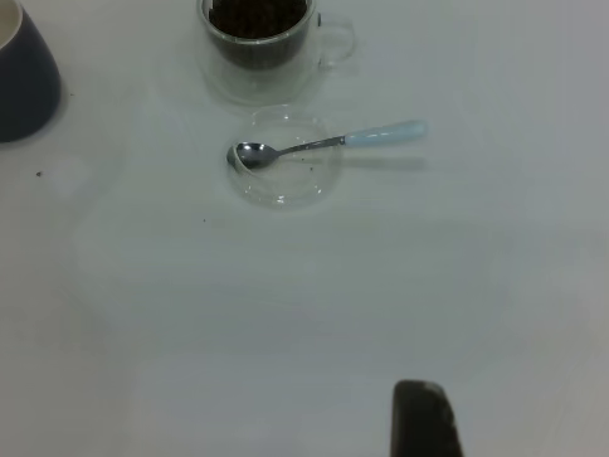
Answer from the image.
> Give the depth of the surface at 117,455 relative to the camera.
I'd say 0.461 m.
> The surface at 32,442 is how far from the camera?
0.465 m, roughly.
> the depth at the surface at 497,292?
Approximately 0.517 m.
> What's the spatial distance between the surface at 330,373 and the surface at 331,83?
I'd say 0.244 m.
> In three-dimensional space, how far apart are the surface at 117,455 and the surface at 48,446?
0.043 m or so.
> how much further back is the surface at 331,83 compared to the surface at 48,446
Approximately 0.149 m.
> Estimate the distance from the camera to the surface at 330,373.
Roughly 0.487 m.
> Please give distance of the surface at 497,292 from the surface at 228,437.
roughly 0.201 m
